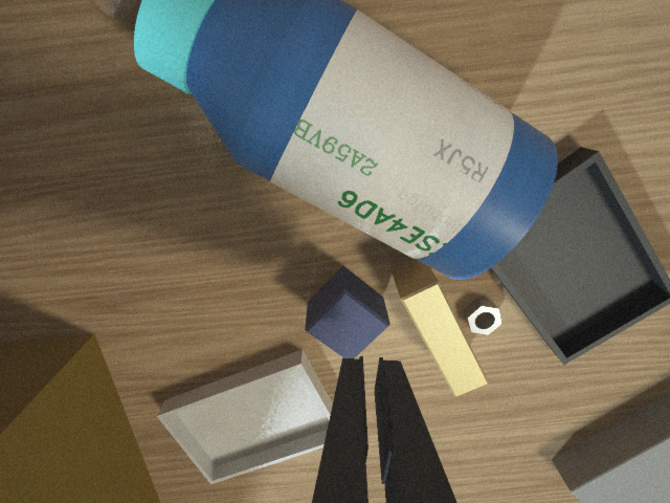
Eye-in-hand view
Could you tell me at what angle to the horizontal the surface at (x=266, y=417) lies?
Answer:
0 deg
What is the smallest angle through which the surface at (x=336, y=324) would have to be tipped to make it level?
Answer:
0 deg
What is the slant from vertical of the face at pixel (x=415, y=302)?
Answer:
89 deg
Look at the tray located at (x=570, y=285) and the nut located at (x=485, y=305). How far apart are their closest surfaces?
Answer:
0.007 metres
